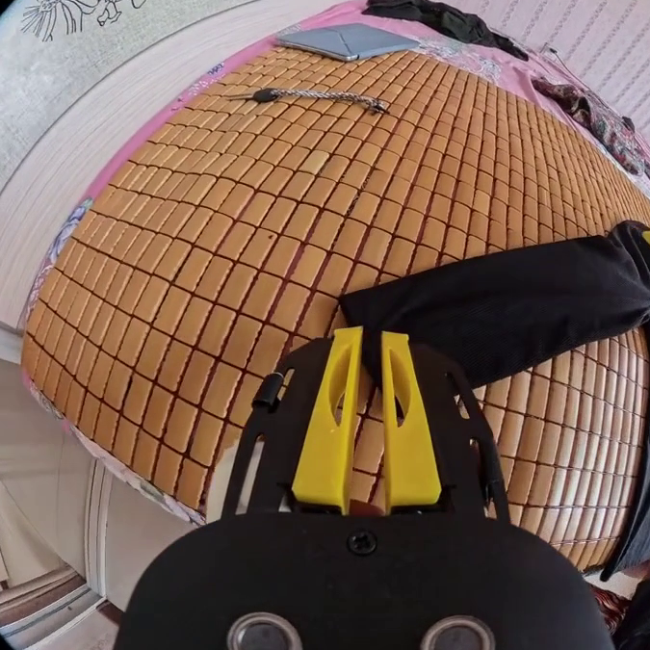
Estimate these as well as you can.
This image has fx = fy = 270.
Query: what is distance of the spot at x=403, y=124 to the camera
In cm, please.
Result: 31.8 cm
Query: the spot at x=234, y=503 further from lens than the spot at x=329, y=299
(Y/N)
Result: N
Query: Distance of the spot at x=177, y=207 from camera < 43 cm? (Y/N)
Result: Y
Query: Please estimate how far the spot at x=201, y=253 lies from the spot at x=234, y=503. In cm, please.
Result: 23.9 cm
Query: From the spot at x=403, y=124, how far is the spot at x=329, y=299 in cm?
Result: 29.9 cm
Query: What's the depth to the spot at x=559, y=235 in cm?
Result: 26.7 cm
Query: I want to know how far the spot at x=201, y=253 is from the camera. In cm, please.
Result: 24.7 cm
